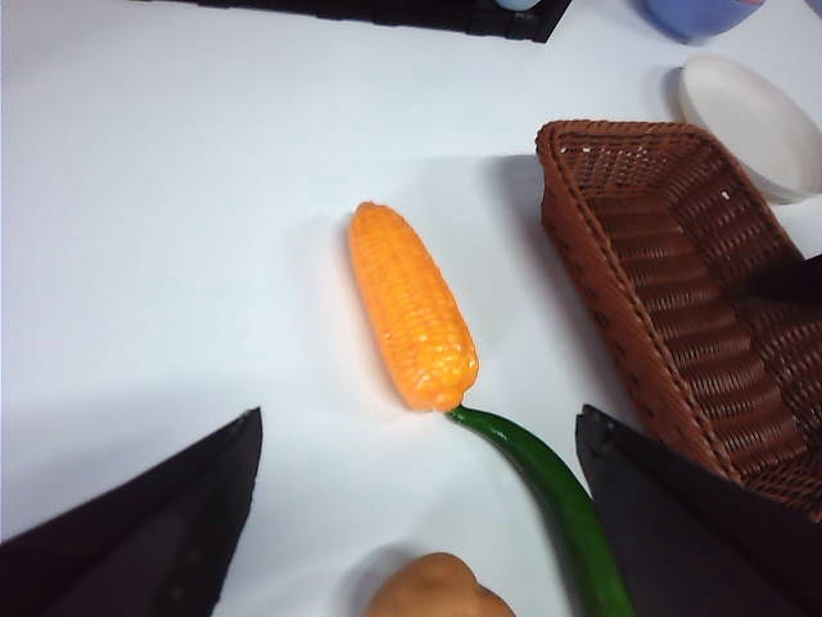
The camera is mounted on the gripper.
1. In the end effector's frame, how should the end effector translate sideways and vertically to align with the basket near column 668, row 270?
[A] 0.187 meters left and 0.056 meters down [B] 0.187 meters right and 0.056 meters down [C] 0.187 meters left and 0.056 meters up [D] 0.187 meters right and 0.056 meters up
B
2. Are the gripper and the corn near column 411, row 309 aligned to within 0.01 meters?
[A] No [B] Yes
A
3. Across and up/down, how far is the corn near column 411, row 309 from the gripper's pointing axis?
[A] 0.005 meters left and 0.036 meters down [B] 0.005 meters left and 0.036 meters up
A
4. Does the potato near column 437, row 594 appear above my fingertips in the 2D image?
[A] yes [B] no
B
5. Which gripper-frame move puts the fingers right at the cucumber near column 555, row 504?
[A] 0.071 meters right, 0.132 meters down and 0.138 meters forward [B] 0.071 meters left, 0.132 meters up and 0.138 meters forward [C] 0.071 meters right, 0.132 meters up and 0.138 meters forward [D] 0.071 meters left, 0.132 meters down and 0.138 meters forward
A
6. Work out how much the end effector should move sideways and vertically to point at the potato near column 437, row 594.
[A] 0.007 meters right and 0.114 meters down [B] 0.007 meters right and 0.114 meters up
A
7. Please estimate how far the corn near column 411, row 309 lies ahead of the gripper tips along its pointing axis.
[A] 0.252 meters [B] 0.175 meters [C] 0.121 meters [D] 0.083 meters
B
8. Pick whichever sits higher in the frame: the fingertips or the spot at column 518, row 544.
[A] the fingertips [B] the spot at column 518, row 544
A
